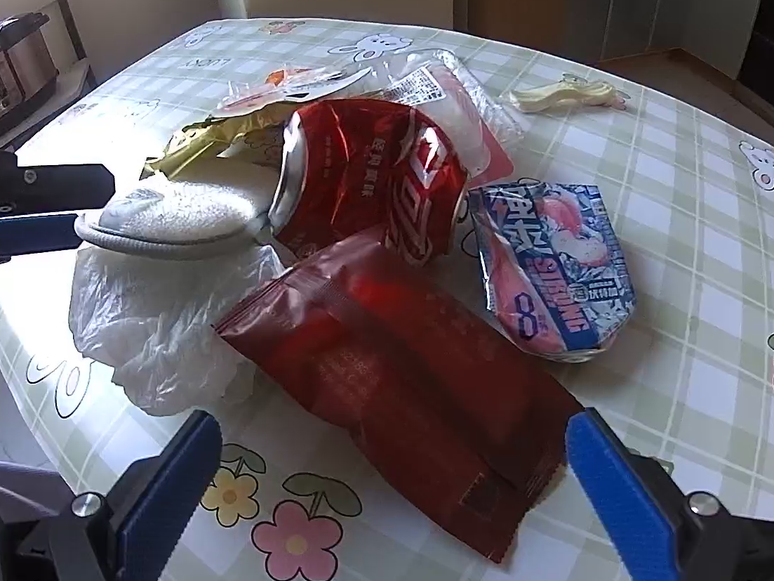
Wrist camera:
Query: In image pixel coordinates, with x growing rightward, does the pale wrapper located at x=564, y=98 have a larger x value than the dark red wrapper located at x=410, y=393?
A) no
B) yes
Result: B
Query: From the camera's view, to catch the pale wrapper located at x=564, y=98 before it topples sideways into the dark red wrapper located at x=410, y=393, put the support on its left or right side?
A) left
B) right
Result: A
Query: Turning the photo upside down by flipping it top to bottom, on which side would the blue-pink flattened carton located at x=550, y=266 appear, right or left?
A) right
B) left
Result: A
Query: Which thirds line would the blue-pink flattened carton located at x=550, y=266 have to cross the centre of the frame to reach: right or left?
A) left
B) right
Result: A
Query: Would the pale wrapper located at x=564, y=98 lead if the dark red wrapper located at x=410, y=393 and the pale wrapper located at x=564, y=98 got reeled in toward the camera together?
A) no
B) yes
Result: A
